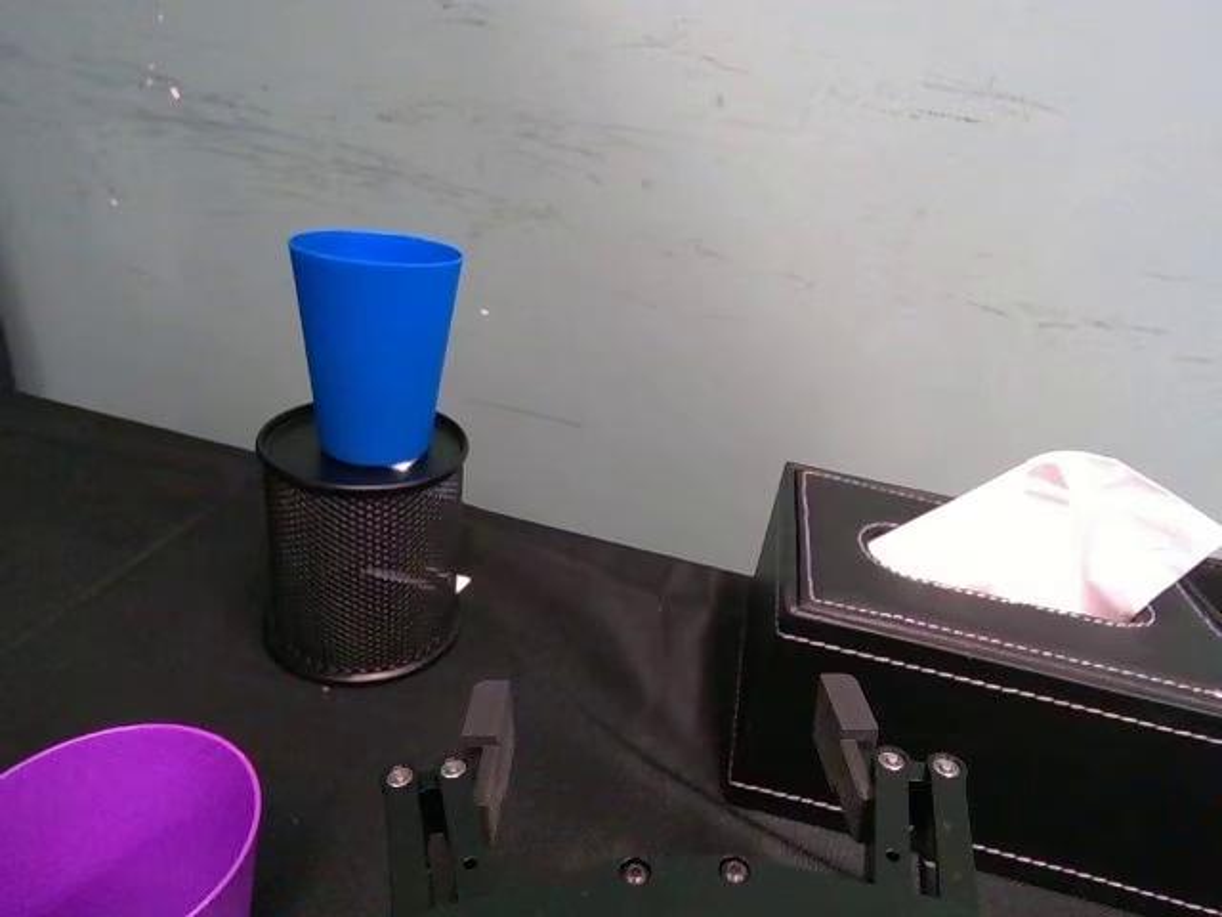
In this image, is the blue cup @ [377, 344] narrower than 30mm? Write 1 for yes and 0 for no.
0
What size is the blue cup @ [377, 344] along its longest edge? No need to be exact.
98mm
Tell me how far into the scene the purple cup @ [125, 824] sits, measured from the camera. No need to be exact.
195mm
